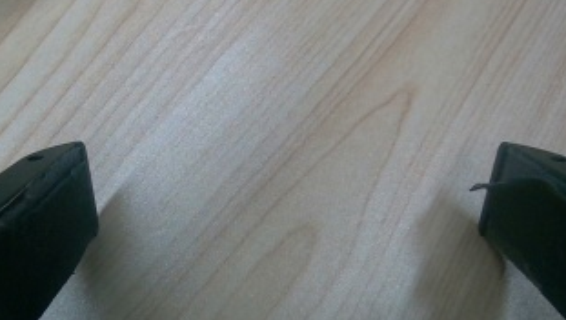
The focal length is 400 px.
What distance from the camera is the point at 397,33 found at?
0.397 feet

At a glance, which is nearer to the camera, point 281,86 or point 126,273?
point 126,273

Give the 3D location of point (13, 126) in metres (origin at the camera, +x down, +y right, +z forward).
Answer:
(-0.009, -0.072, 0.101)

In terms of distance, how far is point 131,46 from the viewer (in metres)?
0.114

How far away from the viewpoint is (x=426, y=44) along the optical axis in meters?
0.120

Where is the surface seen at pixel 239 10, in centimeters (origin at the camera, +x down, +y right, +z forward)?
(-4.6, -1.4, 12.1)

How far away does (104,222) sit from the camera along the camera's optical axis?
3.66 inches

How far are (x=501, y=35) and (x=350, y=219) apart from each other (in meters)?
0.076

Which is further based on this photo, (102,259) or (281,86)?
(281,86)

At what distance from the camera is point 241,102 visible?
10.8 cm

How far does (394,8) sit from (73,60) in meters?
0.098

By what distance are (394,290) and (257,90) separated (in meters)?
0.062

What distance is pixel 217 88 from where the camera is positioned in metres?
0.110

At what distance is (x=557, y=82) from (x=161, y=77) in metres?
0.113

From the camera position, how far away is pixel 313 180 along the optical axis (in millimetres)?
101

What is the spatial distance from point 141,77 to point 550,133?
0.371ft

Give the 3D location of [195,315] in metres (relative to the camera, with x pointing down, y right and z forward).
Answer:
(0.035, -0.019, 0.086)

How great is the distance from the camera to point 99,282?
0.287 feet

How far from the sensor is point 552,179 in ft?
0.222

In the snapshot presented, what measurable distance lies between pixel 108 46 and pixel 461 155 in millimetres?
103
